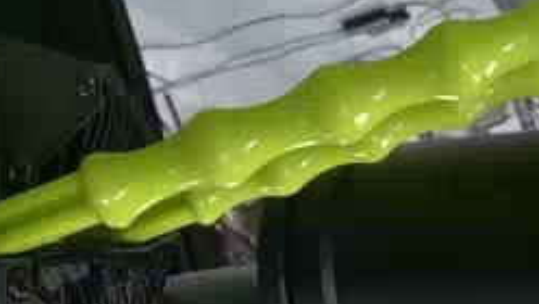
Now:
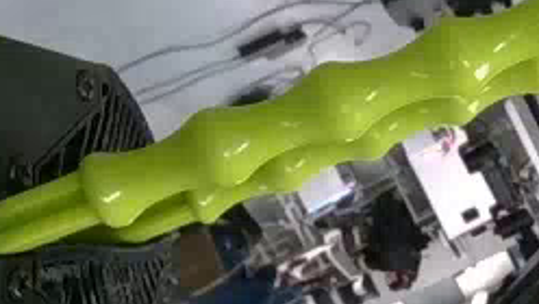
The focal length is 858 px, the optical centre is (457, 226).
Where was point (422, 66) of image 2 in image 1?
moved
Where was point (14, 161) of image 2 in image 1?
on the gripper
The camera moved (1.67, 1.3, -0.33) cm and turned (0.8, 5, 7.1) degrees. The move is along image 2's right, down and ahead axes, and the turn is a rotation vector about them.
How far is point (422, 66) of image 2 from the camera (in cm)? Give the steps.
In image 1: it moved, so can't triangulate
Depth by eye ~ 15.3 cm
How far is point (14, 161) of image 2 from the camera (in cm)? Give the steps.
In image 1: it moves with the camera, so can't triangulate
Depth by eye ~ 16.7 cm
